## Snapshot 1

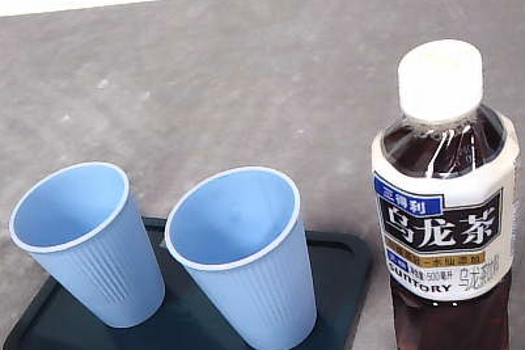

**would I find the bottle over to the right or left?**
right

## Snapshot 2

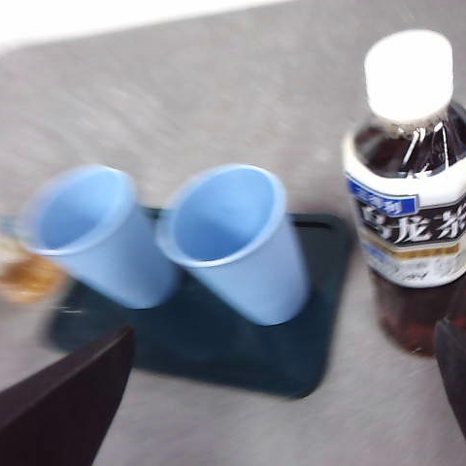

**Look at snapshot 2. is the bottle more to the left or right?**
right

